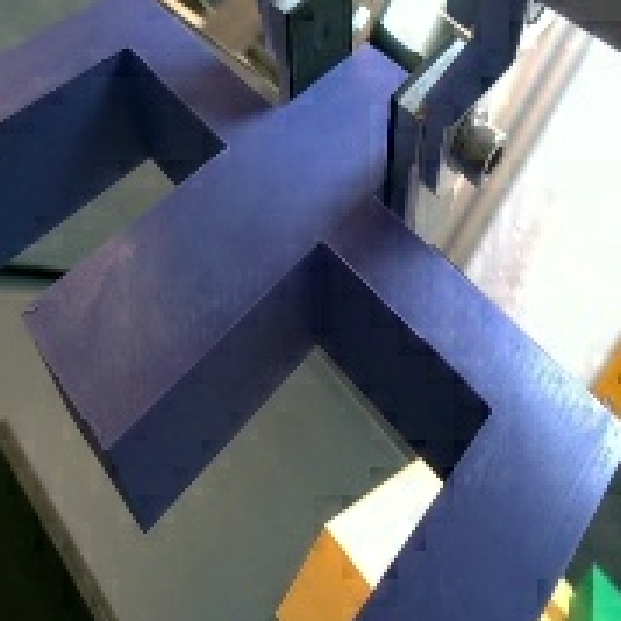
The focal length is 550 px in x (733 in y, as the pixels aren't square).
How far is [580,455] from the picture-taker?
128 mm

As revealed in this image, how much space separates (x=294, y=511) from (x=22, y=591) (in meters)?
0.21

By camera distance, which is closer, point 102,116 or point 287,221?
point 287,221

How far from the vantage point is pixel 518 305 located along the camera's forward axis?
633 millimetres

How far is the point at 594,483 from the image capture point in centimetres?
12.5

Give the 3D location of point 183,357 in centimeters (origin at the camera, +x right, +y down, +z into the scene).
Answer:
(-3.2, 0.9, 13.8)

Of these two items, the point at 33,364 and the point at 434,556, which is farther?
the point at 33,364

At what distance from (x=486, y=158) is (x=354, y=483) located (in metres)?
0.33

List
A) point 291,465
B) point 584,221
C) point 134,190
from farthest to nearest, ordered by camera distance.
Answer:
1. point 584,221
2. point 134,190
3. point 291,465

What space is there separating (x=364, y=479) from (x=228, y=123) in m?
0.34

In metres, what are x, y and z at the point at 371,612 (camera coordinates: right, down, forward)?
(0.013, 0.046, 0.111)

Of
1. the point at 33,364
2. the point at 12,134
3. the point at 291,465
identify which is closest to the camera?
the point at 12,134

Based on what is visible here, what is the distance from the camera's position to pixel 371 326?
157 mm

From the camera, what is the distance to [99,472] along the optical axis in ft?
0.95

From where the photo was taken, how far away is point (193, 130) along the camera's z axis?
0.19 metres

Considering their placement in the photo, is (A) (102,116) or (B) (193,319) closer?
(B) (193,319)

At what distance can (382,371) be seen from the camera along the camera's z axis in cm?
16.1

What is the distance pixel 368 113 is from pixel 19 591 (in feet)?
0.55

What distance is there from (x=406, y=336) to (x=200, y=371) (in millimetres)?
55

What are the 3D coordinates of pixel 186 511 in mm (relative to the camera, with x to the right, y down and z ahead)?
(-70, 85, 311)

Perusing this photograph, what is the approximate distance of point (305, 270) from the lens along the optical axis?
0.513ft

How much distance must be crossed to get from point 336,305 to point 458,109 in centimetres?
5.5

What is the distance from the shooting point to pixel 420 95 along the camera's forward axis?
0.497 ft
